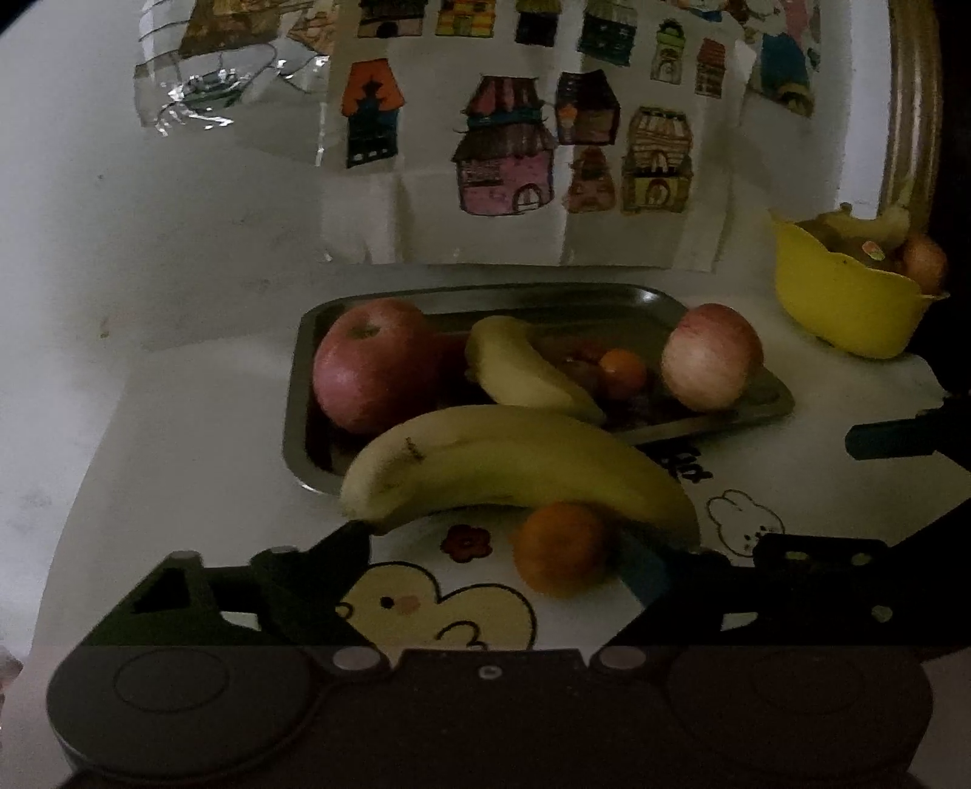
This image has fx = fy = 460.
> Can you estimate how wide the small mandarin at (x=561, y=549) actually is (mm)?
Maybe 32 millimetres.
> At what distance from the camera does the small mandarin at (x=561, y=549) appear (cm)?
Approximately 14.3 centimetres.
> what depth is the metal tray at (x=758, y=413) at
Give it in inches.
It's 9.5 inches away.
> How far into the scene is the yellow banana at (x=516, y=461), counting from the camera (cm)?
The depth is 16.3 centimetres.
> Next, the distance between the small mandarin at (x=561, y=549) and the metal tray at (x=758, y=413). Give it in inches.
Roughly 6.9 inches in a straight line.
